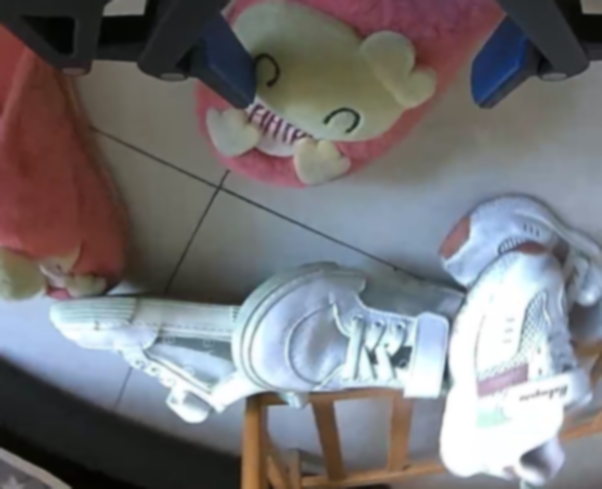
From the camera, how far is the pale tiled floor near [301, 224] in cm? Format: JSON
{"value_cm": 30.6}
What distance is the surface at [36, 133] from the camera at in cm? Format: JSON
{"value_cm": 19.8}
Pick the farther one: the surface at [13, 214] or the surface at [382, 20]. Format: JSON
{"value": "surface at [13, 214]"}
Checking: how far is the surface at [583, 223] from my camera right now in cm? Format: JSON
{"value_cm": 30.9}
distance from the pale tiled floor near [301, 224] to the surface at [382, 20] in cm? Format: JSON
{"value_cm": 18.2}
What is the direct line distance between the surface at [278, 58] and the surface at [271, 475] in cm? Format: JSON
{"value_cm": 35.0}
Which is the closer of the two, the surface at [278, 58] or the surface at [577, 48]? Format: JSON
{"value": "surface at [577, 48]"}
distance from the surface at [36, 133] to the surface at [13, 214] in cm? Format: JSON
{"value_cm": 4.2}
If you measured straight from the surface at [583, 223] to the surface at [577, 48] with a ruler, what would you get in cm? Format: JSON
{"value_cm": 29.6}
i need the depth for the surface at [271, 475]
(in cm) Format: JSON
{"value_cm": 36.9}
